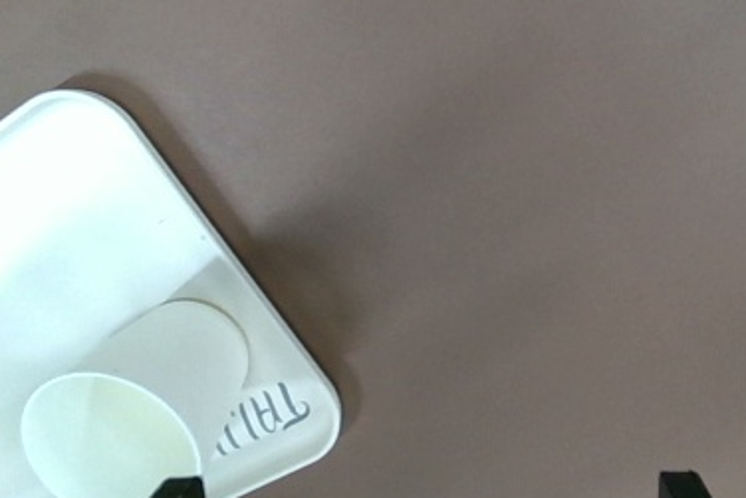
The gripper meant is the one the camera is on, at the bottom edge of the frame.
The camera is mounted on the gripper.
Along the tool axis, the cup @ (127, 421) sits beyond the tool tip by 7.0 in.
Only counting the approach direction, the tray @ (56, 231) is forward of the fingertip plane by 8.3 in.
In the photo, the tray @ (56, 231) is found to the left of the gripper.
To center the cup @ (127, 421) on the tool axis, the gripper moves 5.9 in to the left and 2.3 in down.
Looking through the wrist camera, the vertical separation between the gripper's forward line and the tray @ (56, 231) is 0.9 in up.
